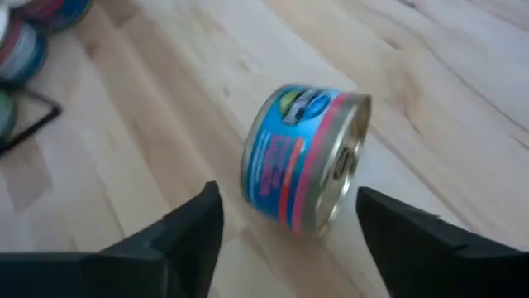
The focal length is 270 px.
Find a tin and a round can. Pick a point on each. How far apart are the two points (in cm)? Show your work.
Tin: at (52, 15), depth ≈ 29.7 cm
Round can: at (307, 133), depth ≈ 12.5 cm
Offset in the image plane ≈ 29.6 cm
Depth offset = 29.7 - 12.5 = 17.2 cm
Straight-line distance = √(offset in the image plane² + depth offset²) = √(29.6² + 17.2²) = 34.2 cm
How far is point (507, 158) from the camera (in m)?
0.17
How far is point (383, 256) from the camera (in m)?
0.09
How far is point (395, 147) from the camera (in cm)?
18.8
